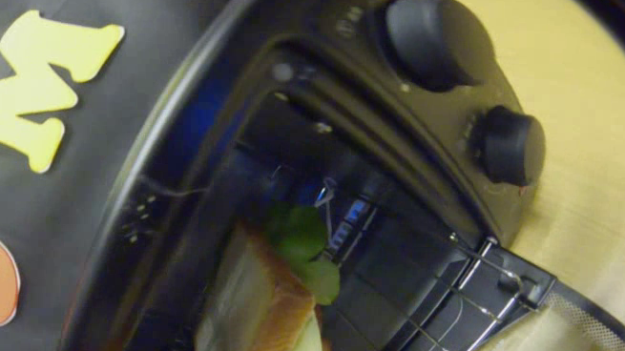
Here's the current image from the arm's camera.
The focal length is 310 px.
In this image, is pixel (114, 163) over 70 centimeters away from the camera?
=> no
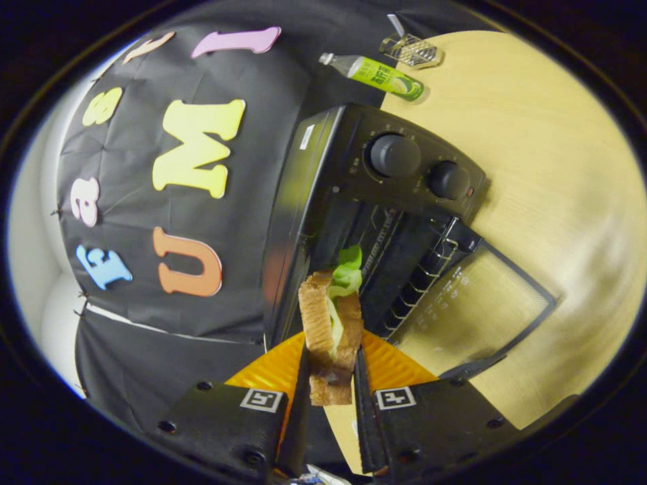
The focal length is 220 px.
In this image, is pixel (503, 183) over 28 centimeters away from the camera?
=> no
